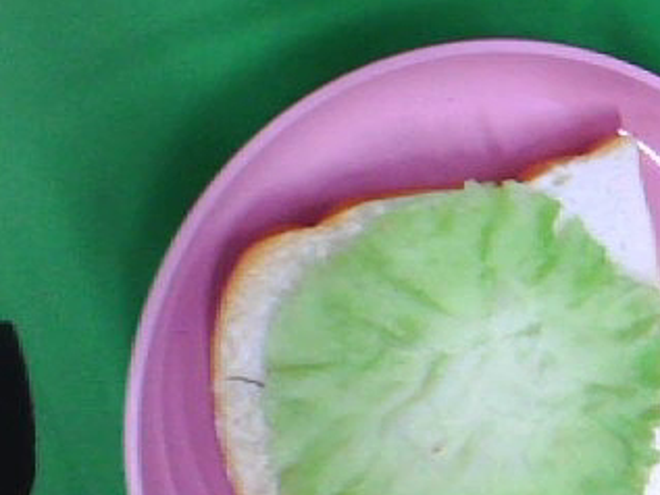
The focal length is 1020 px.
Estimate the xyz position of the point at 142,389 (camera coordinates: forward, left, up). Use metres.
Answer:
(0.276, 0.047, -0.035)

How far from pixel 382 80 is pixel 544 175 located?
56mm

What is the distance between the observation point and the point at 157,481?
0.928 feet

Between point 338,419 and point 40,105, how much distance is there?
0.397ft

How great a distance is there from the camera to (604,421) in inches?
11.59

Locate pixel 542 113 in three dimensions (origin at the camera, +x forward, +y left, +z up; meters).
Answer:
(0.303, -0.064, 0.040)

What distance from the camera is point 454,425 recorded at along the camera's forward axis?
29.0 cm

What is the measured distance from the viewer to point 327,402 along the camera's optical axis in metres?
0.29

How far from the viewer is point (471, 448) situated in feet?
0.95

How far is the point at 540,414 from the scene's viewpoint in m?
0.29

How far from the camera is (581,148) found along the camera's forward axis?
30.7 centimetres

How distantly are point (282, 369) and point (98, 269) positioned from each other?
62 mm

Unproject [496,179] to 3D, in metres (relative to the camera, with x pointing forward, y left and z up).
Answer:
(0.309, -0.050, 0.020)

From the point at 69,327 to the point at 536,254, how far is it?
0.435 feet

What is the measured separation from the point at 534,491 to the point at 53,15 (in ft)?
0.62

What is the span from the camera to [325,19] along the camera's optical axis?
1.001 ft

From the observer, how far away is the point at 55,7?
297 millimetres
